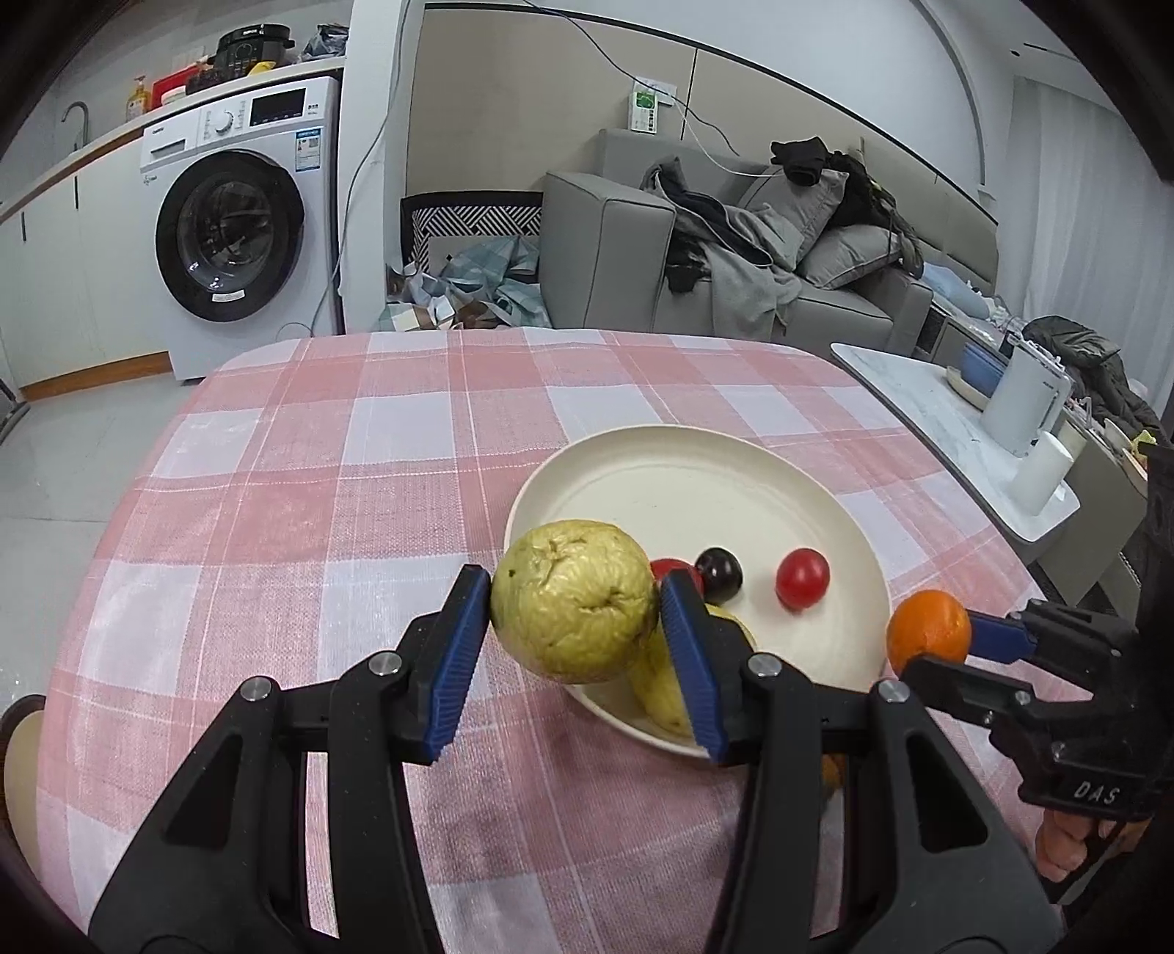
**Figure out whether the larger yellow fruit @ (572,597) or the cream plate @ (687,492) is nearer the camera.**
larger yellow fruit

**Give me the width of the larger yellow fruit @ (572,597), please. Report lengths in m. Round it. Digits only.**
0.04

**Estimate, in the real 3D scene, the distance from the cream plate @ (687,492) to the larger yellow fruit @ (572,597). Report lengths in m. Round it. Digits only.**
0.17

**How far away from the viewer does the orange @ (931,621) sit, in m? Round it. Digits only.**
0.12

